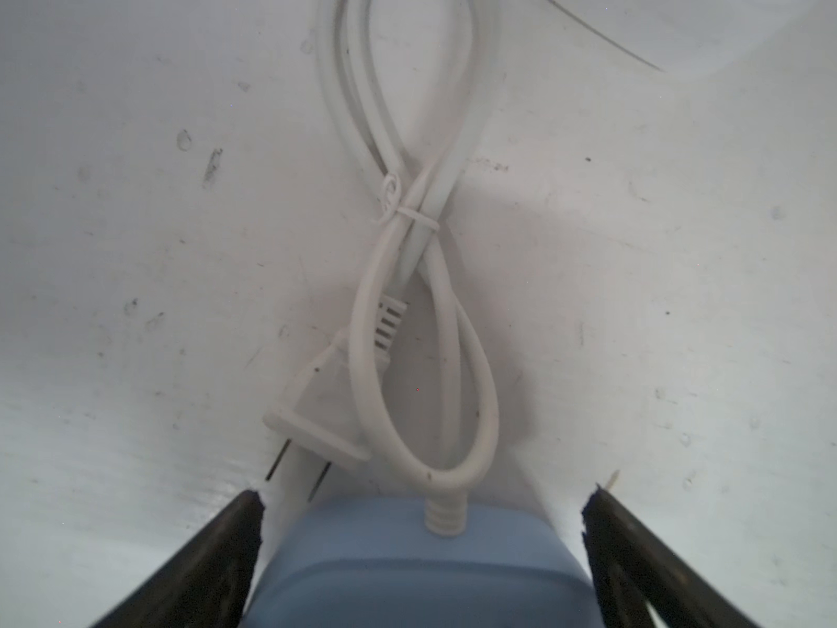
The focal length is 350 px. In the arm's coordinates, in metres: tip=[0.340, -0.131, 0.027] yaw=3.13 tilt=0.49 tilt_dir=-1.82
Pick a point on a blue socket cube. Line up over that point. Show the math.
Blue socket cube: at (411, 566)
Where the gripper would land: (410, 477)
Error right in the image ~ -0.002 m
Error up in the image ~ -0.007 m
Image right, in the arm's axes = (cos(yaw), sin(yaw)) = (cos(3.13), sin(3.13)) = (-1.000, 0.012)
Image up, in the arm's axes = (-sin(yaw), cos(yaw)) = (-0.012, -1.000)
Move = error right * image right + error up * image up = -0.002 * (-1.000, 0.012) + (-0.007) * (-0.012, -1.000) = (0.002, 0.007) m
Target = tip + move = (0.340, -0.131) + (0.002, 0.007) = (0.342, -0.124) m
Length of the move = sqrt(0.002**2 + 0.007**2) = 0.007 m
Lined up to begin with (within 0.02 m)? 0.007 < 0.02, so yes
